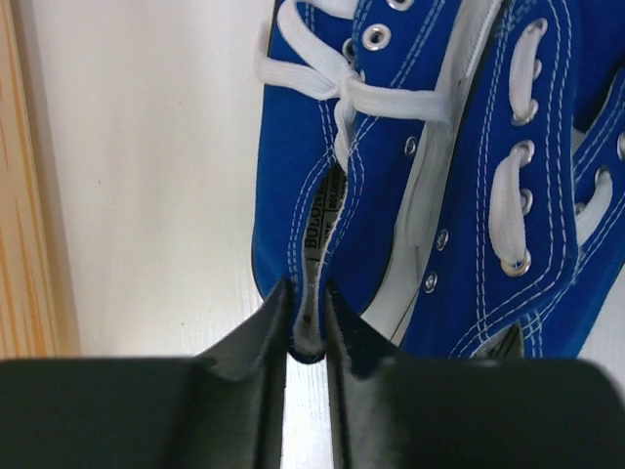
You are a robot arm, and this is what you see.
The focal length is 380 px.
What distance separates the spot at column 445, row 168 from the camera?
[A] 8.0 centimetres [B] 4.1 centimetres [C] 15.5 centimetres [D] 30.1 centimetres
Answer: C
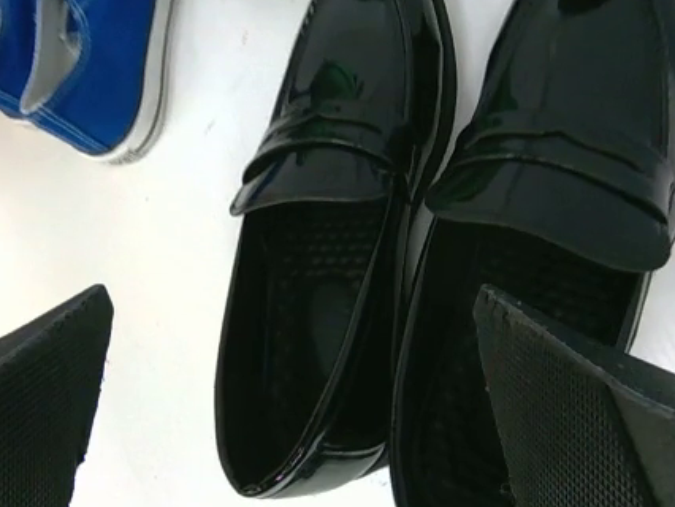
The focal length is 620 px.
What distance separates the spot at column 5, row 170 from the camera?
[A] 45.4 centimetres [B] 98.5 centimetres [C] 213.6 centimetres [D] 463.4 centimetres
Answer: A
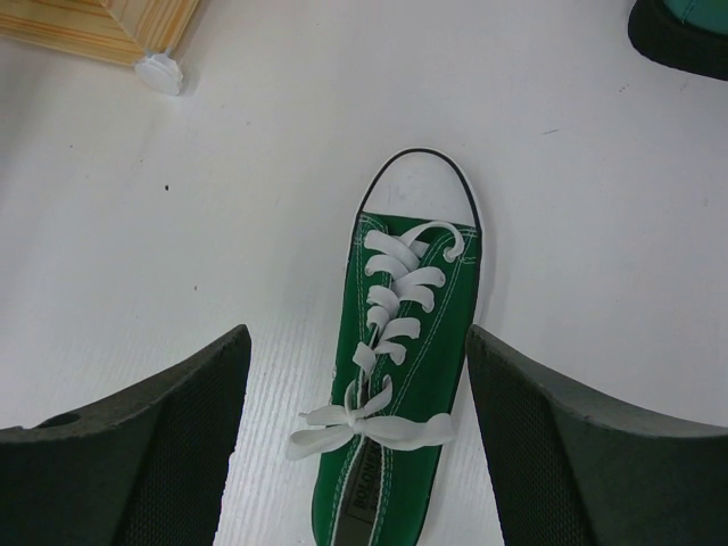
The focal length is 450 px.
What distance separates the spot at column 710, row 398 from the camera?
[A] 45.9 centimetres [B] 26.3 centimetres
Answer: B
